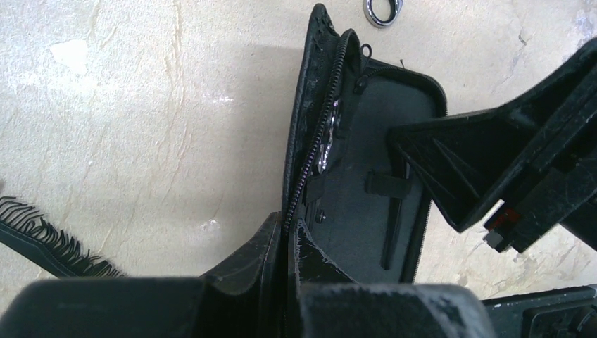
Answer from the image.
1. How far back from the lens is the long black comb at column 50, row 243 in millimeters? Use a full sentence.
Relative to the camera, the long black comb at column 50, row 243 sits at a depth of 167 mm.
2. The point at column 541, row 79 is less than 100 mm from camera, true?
no
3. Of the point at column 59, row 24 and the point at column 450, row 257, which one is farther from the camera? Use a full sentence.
Comparing the point at column 450, row 257 with the point at column 59, row 24, the object at greater depth is the point at column 450, row 257.
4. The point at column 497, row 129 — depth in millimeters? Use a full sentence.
Judging by eye, the point at column 497, row 129 is 149 mm from the camera.
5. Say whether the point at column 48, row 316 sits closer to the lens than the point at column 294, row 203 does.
yes
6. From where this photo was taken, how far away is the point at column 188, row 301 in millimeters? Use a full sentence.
The distance from the camera to the point at column 188, row 301 is 33 mm.
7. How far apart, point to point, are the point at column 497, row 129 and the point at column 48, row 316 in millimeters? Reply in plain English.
Straight-line distance, the point at column 497, row 129 to the point at column 48, row 316: 174 mm.
